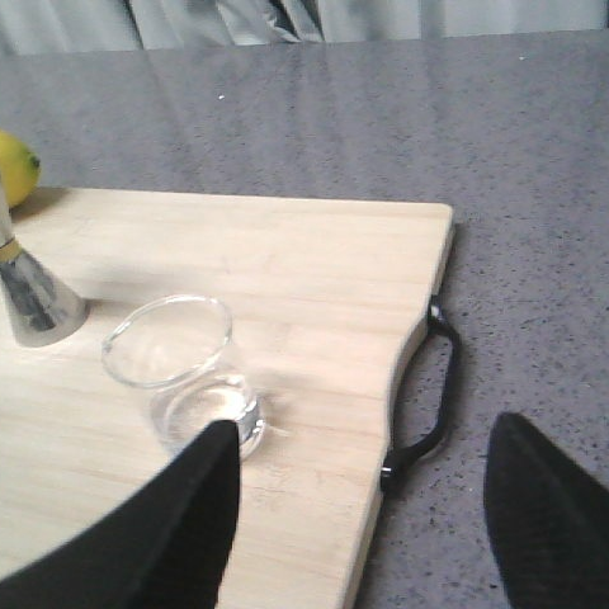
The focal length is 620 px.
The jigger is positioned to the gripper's left.
